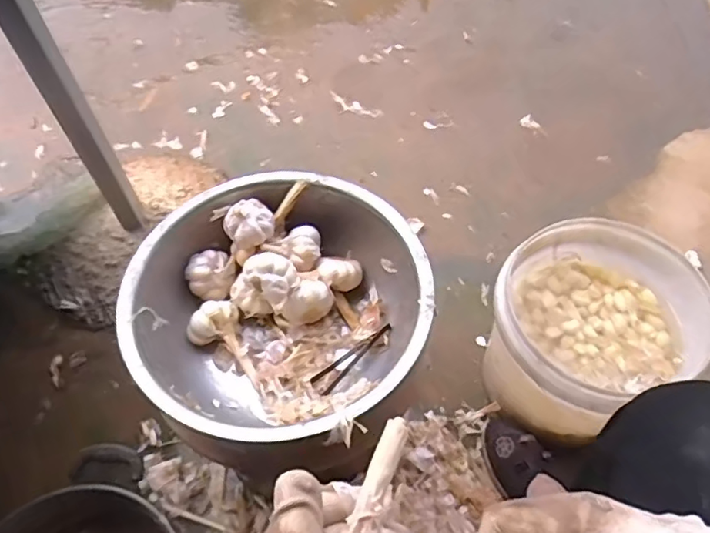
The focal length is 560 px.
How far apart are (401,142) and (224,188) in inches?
24.79

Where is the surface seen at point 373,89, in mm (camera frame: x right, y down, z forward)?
(44, -408, 1287)

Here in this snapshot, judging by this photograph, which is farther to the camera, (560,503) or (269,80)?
(269,80)

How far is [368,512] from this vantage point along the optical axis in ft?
0.97

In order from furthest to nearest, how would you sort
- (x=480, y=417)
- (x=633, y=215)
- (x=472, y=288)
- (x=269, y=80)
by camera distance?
(x=269, y=80), (x=633, y=215), (x=472, y=288), (x=480, y=417)

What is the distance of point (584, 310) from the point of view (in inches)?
31.09

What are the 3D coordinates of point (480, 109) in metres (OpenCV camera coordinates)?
(0.289, -0.362, 1.289)

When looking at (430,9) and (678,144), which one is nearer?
(678,144)

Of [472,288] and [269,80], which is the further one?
[269,80]

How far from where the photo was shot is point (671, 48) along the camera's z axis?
1212mm

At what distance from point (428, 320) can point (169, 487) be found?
1.680 feet

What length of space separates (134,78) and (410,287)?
1.07 meters

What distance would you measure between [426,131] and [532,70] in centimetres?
30.1

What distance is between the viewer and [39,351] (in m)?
0.94

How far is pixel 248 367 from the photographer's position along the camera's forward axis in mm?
608

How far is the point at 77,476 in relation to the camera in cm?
68.2

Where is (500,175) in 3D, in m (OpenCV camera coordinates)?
(0.296, -0.185, 1.129)

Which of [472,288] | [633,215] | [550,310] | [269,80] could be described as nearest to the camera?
[550,310]

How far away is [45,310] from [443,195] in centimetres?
76.2

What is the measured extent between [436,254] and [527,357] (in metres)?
0.40

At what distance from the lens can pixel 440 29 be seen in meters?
1.38

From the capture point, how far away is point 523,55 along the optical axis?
130.1cm

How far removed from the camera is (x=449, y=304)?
3.206 ft
